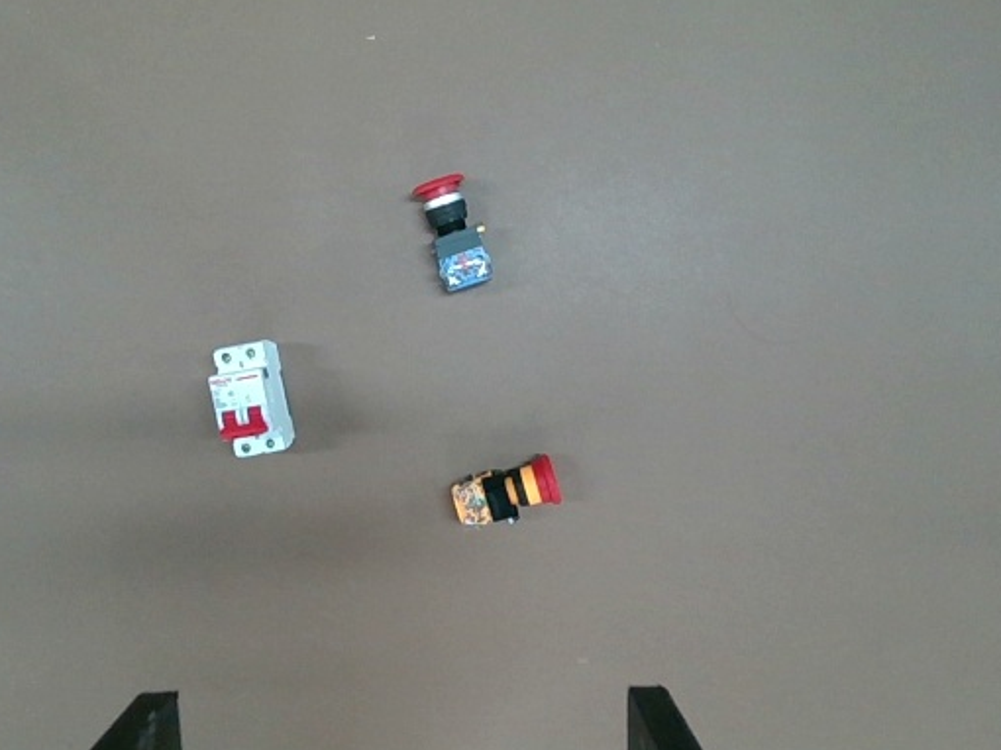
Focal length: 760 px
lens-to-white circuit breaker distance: 50.5 centimeters
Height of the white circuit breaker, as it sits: 6.9 centimeters
